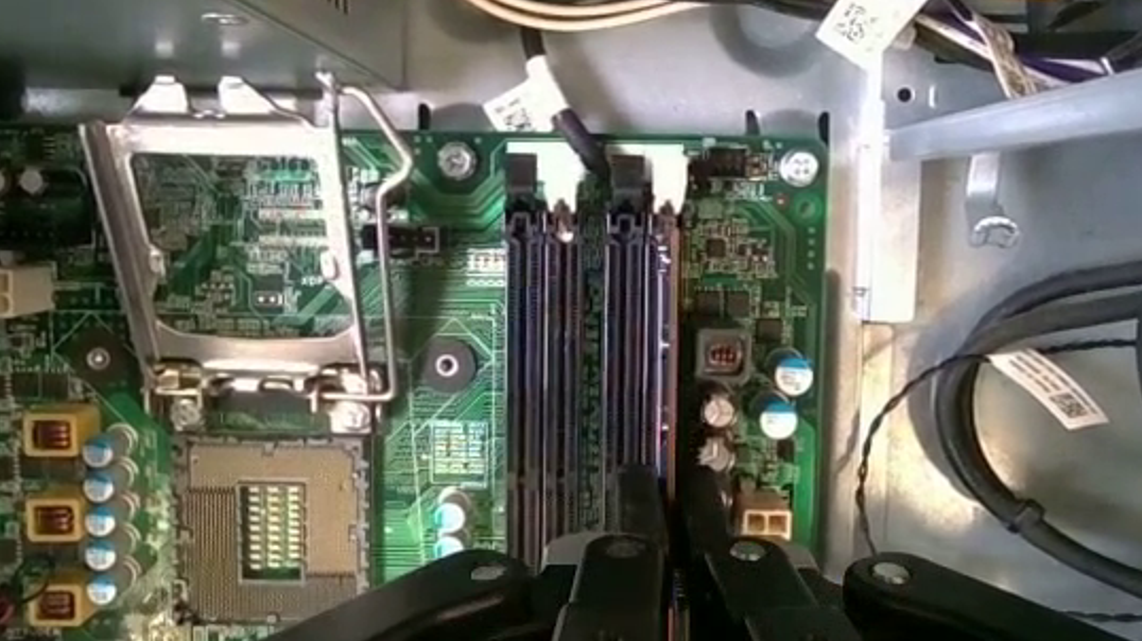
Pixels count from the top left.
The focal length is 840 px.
> For my lab report, what is the width of the CPU socket in centimeters? Return JSON.
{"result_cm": 4.0}
> Give the 3D distance separating the ram seen at (665, 349) and the CPU socket seen at (247, 518). Use centimeters. Return JSON.
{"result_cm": 9.9}
> I want to know how far the CPU socket is from the camera. Use centimeters. Return JSON.
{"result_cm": 18.0}
